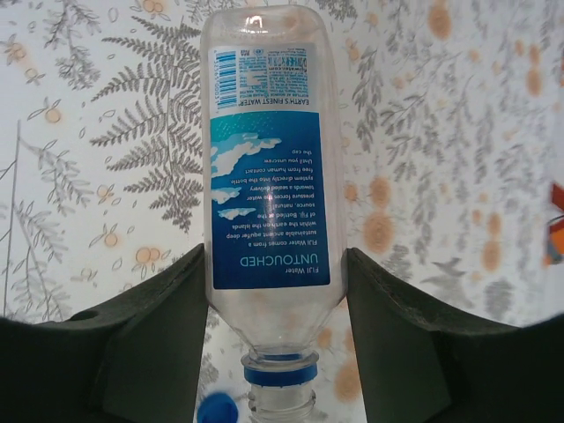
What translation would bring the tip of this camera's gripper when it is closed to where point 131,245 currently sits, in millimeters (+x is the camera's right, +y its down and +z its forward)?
(-106, 6, 96)

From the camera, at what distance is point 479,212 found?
17.03 inches

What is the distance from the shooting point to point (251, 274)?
116mm

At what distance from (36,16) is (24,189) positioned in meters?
0.11

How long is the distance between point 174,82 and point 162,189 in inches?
3.21

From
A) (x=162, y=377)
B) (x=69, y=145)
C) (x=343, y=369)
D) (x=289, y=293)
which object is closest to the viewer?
(x=162, y=377)

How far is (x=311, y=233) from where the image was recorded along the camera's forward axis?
0.12 meters

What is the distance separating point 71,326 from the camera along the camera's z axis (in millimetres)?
62

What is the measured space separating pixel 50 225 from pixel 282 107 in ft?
0.61

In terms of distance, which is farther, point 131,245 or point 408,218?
point 408,218

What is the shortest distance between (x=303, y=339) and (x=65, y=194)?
0.19 m

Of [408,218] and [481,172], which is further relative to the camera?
[481,172]

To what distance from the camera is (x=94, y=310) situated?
0.261ft

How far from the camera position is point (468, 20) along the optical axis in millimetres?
427

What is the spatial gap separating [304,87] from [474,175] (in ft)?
1.25

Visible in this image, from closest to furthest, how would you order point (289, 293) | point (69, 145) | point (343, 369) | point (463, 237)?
point (289, 293)
point (69, 145)
point (343, 369)
point (463, 237)

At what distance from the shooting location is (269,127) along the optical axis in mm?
121

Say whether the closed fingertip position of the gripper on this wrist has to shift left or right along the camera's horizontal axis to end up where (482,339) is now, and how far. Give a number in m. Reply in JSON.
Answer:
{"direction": "right", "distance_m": 0.028}

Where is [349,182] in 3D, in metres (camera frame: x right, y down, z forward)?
(0.064, -0.027, 0.337)

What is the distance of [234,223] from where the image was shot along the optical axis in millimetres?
119

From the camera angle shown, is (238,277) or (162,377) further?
(238,277)

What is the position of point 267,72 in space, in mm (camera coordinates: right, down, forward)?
(-6, -50, 125)

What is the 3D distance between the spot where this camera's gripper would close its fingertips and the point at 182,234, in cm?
13.6

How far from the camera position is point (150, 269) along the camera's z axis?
0.825 feet

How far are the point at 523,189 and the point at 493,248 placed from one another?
0.345 ft

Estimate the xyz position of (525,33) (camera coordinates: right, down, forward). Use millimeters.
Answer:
(342, -250, 485)

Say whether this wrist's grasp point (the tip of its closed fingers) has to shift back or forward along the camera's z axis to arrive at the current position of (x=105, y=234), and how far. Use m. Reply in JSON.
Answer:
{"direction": "forward", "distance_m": 0.089}
